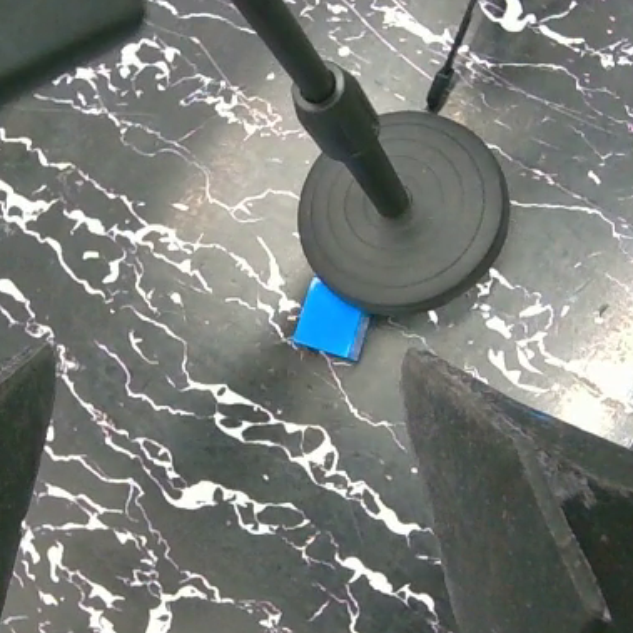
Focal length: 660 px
Which way should I jog the tool to line it up with the small tipped-over stand @ column 405, row 206, left or right?
Right
What's the along-axis gap between the gripper tips and the small tipped-over stand @ column 405, row 206? A rough figure will do.
Roughly 17 centimetres
